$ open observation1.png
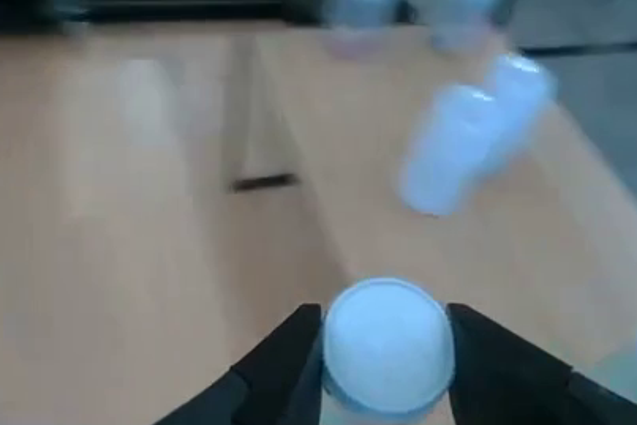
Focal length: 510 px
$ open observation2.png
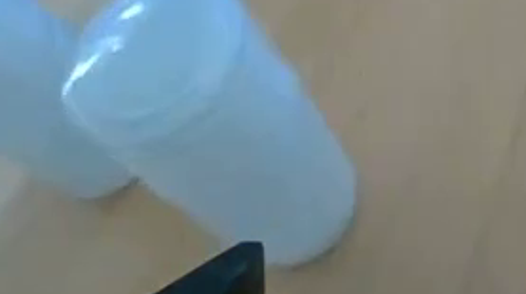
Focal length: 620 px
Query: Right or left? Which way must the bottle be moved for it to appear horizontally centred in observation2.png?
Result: right
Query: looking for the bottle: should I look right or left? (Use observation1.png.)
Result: right
